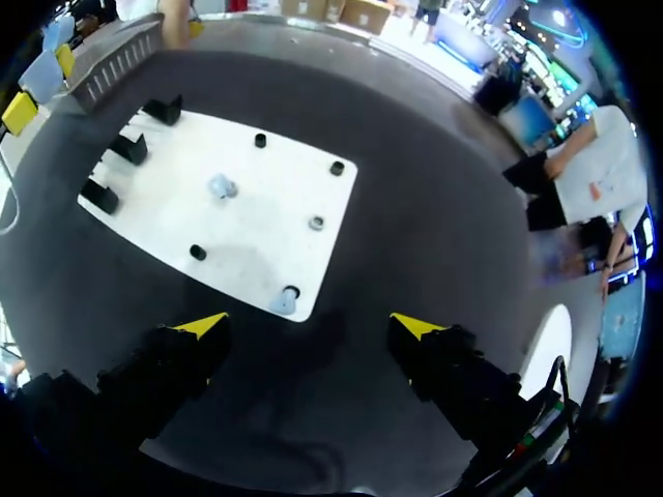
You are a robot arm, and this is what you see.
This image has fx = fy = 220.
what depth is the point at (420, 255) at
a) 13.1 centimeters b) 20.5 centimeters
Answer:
b
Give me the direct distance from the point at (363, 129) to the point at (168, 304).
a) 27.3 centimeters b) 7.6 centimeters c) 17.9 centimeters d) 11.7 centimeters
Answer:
a
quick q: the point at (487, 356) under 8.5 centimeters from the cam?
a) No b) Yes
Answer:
a
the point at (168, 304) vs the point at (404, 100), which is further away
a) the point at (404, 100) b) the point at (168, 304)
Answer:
a
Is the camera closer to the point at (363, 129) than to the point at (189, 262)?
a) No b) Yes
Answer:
a
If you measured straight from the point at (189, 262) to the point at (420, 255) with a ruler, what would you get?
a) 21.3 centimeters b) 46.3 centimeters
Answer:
a
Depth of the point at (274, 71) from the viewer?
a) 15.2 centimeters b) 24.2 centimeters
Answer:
b
